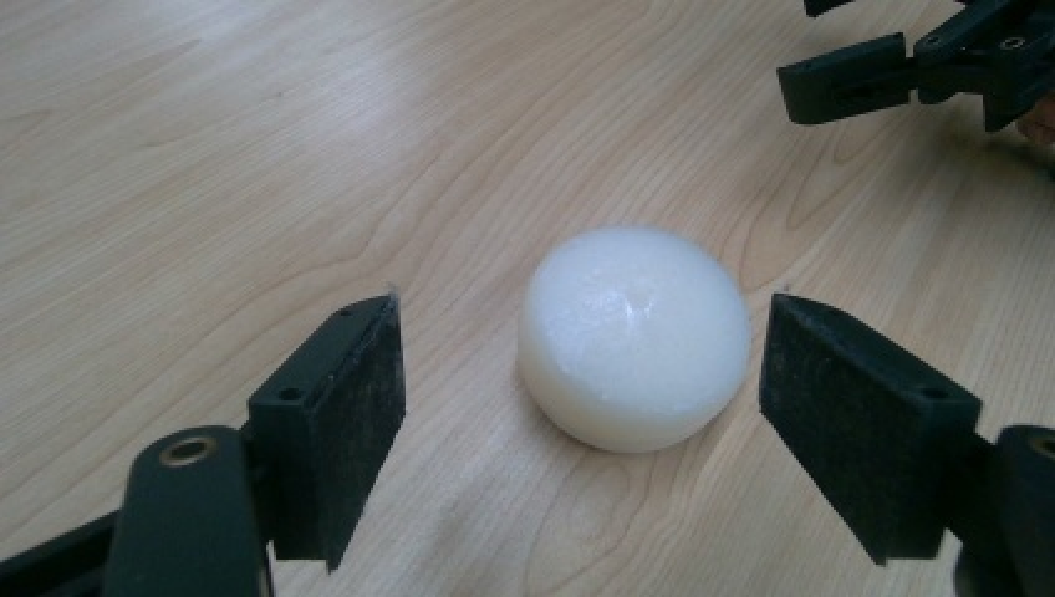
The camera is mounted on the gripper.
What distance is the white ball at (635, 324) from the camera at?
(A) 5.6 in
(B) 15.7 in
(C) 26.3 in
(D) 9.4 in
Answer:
(A) 5.6 in
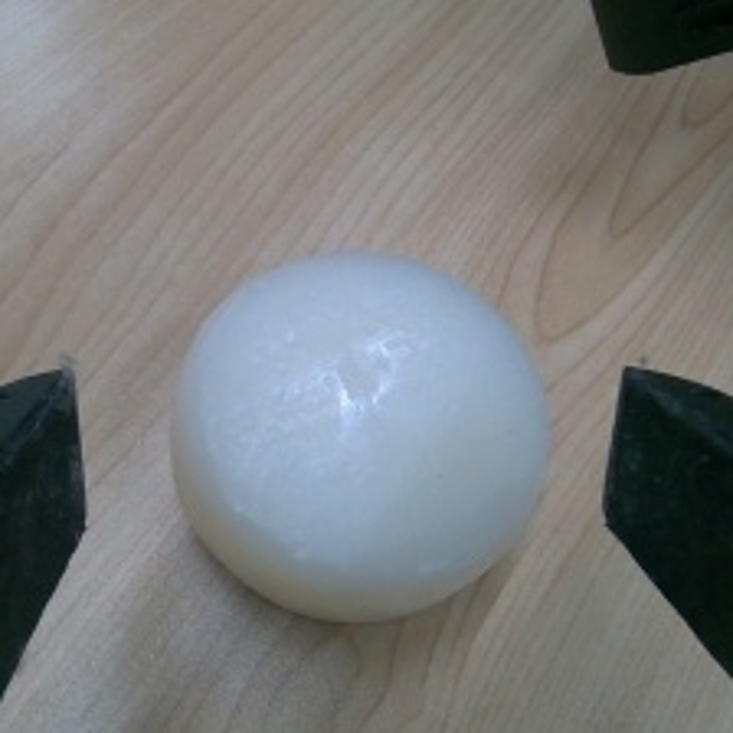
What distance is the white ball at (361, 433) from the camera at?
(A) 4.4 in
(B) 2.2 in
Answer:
(A) 4.4 in
